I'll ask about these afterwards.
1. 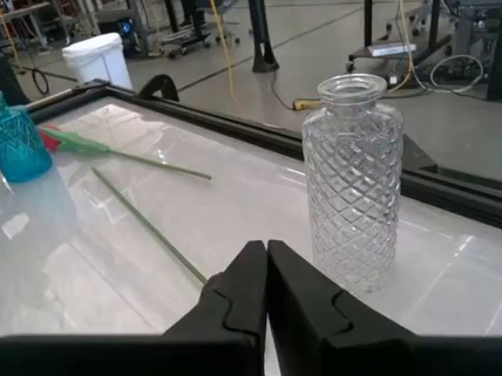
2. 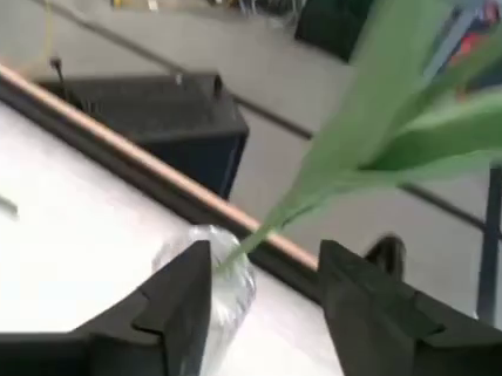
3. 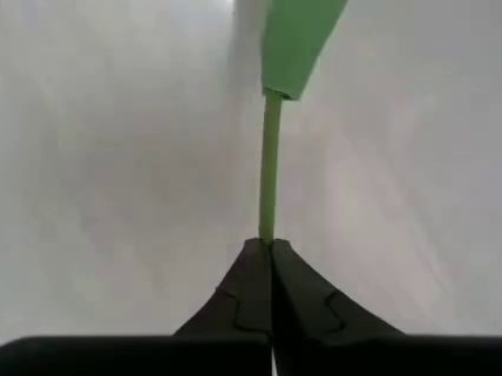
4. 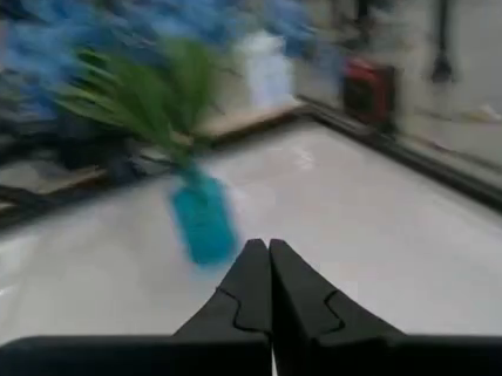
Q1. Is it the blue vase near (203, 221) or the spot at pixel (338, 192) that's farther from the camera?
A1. the spot at pixel (338, 192)

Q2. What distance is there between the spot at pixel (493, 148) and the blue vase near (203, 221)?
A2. 2229 mm

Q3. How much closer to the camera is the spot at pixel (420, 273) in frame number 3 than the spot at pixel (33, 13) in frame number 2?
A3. 1848 mm

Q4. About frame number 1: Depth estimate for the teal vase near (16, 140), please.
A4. 461 mm

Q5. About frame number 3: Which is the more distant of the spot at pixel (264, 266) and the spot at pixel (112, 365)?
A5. the spot at pixel (264, 266)

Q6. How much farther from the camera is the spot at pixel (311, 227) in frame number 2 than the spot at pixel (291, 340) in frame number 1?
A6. 1359 mm

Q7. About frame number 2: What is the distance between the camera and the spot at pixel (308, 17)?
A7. 2437 mm

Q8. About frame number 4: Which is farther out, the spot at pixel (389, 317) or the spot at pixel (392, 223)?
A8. the spot at pixel (392, 223)

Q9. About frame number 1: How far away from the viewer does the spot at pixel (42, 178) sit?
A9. 472 mm

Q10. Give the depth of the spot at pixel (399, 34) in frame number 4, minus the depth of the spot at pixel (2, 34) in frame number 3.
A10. 4081 mm

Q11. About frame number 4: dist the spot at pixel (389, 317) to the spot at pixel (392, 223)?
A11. 138 mm

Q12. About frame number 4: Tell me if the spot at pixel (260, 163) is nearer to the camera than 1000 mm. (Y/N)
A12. Y

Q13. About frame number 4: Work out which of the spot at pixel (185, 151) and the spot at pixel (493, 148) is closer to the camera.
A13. the spot at pixel (185, 151)

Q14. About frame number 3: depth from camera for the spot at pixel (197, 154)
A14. 122 mm

